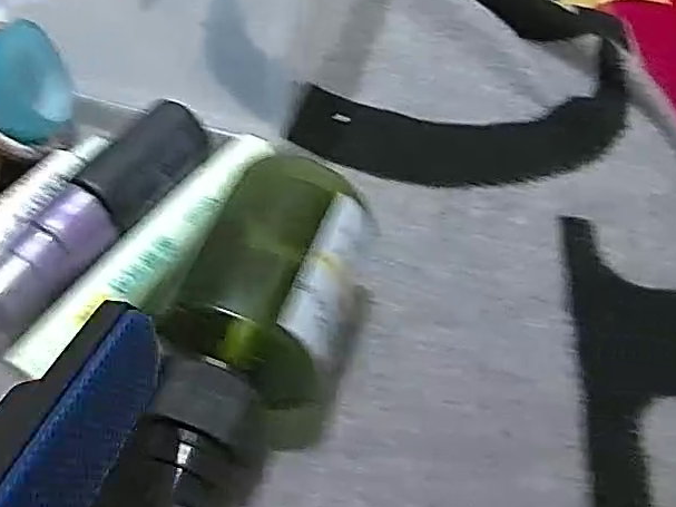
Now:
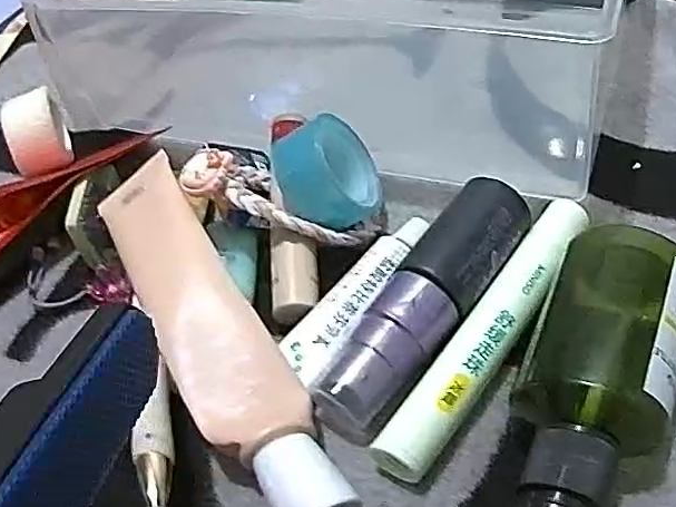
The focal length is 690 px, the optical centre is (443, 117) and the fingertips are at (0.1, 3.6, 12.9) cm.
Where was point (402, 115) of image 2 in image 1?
[123, 46]
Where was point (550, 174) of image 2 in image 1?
[247, 114]
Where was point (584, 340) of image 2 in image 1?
[237, 274]
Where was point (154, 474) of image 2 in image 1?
out of view
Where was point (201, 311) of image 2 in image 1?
out of view
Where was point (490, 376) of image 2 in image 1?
[139, 300]
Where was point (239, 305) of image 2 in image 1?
out of view
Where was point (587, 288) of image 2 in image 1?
[252, 222]
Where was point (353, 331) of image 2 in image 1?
[12, 241]
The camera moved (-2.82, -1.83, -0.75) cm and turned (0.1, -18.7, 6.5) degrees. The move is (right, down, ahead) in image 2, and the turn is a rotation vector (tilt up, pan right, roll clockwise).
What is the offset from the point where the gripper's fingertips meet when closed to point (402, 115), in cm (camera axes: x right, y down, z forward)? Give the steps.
In image 1: (123, 46)
Lens distortion: too large to triangulate
Depth ~ 24.3 cm
Right of the camera = (x - centre x) * depth / focal length = (402 - 443) * 24.3 / 690 = -1.4 cm
Down from the camera = (y - centre y) * depth / focal length = (115 - 117) * 24.3 / 690 = -0.1 cm
From the fingertips = (right, down, depth) - fingertips = (-1.4, -0.1, 24.3) - (0.1, 3.6, 12.9) = (-1.5, -3.7, 11.4) cm
Between the fingers? no
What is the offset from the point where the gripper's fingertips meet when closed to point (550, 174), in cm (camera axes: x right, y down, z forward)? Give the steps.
In image 1: (247, 114)
Lens distortion: too large to triangulate
Depth ~ 24.0 cm
Right of the camera = (x - centre x) * depth / focal length = (550 - 443) * 24.0 / 690 = 3.7 cm
Down from the camera = (y - centre y) * depth / focal length = (174 - 117) * 24.0 / 690 = 2.0 cm
From the fingertips = (right, down, depth) - fingertips = (3.7, 2.0, 24.0) - (0.1, 3.6, 12.9) = (3.6, -1.6, 11.1) cm
Between the fingers? no
